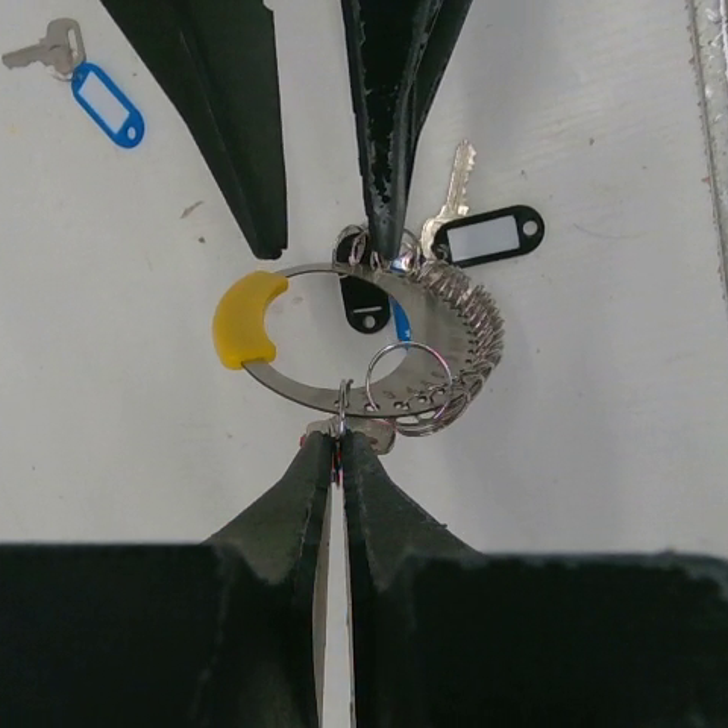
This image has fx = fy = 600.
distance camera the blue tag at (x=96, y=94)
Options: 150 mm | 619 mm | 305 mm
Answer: 305 mm
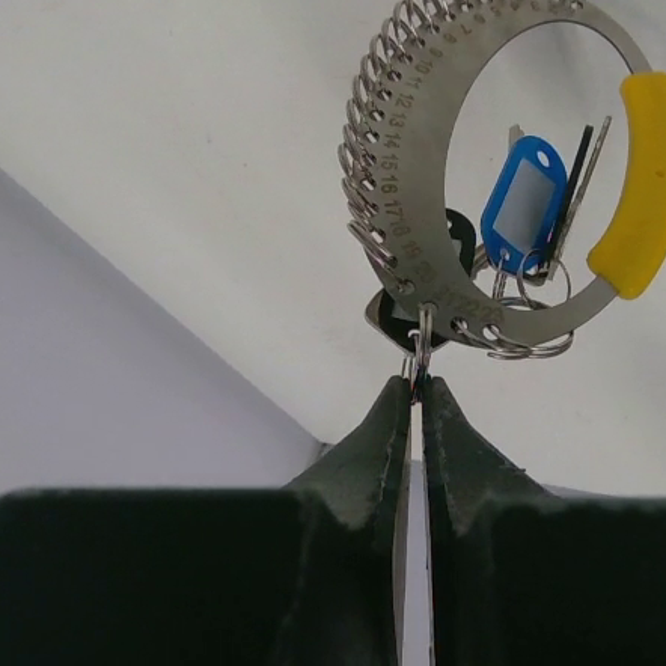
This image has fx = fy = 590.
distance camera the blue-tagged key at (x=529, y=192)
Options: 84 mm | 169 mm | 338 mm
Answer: 169 mm
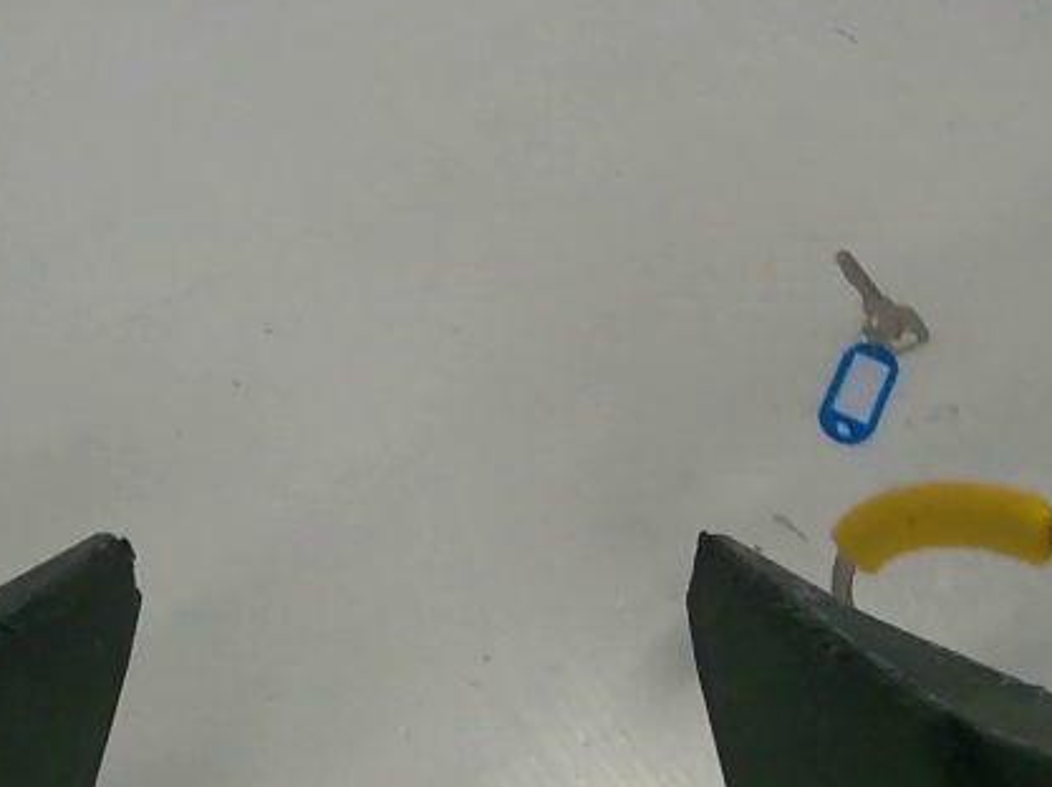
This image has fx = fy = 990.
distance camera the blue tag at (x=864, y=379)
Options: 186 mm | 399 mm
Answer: 399 mm
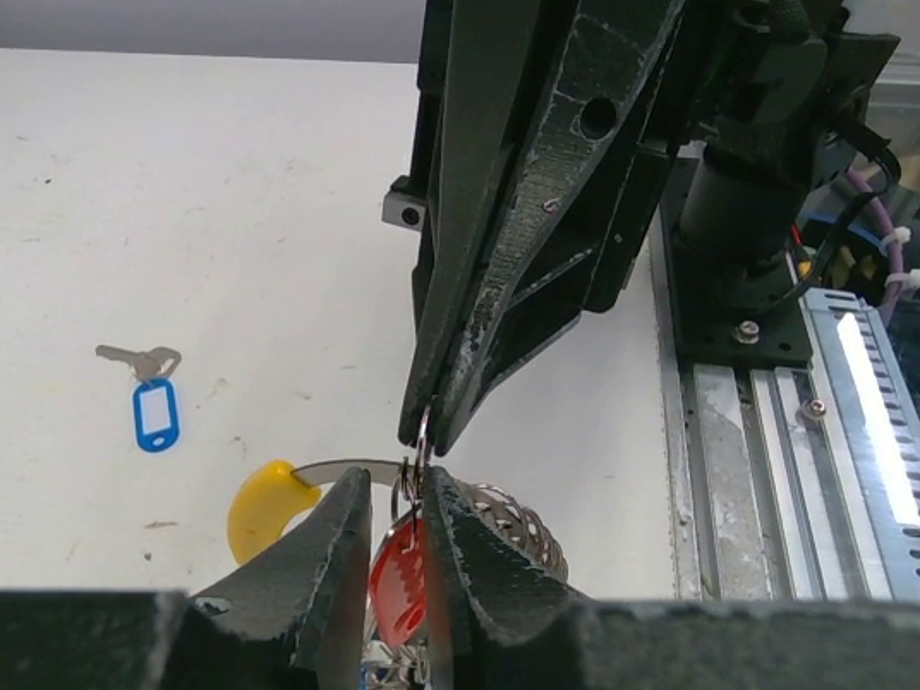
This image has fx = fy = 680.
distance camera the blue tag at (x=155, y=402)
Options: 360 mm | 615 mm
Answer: 360 mm
